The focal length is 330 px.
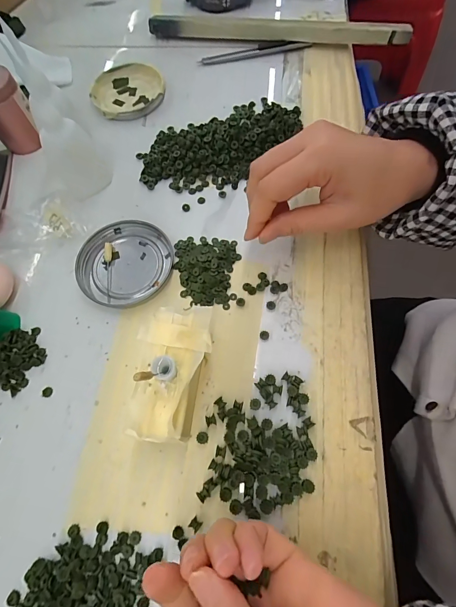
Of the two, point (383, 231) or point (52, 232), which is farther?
point (52, 232)

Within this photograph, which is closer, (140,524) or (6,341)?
(140,524)

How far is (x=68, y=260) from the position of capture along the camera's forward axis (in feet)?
0.914

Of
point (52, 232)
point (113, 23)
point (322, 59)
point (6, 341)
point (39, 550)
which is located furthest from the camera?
point (113, 23)

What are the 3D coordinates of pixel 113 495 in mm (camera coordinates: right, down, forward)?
(-75, 125, 221)

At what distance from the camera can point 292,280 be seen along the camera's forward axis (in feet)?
0.883

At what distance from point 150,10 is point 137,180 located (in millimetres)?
333

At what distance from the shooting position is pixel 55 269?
0.912 feet

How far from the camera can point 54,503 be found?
22.1cm

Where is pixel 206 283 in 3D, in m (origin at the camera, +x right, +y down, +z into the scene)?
(-0.017, -0.016, 0.265)

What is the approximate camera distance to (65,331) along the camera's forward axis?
26.3 centimetres

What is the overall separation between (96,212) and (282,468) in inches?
10.18

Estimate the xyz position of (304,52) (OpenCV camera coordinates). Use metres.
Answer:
(0.088, -0.287, 0.367)

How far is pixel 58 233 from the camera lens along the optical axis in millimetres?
286

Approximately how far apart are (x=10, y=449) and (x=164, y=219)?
0.210 metres

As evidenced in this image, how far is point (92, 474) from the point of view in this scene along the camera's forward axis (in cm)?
22.6

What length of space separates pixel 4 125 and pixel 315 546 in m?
0.425

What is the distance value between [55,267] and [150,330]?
0.118 meters

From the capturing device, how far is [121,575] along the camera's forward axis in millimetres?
201

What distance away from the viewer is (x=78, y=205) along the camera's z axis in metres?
0.306

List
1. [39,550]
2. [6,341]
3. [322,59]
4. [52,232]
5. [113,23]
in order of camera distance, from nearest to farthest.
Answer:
1. [39,550]
2. [6,341]
3. [52,232]
4. [322,59]
5. [113,23]

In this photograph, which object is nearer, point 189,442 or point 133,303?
point 189,442

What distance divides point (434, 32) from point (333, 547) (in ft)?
4.847
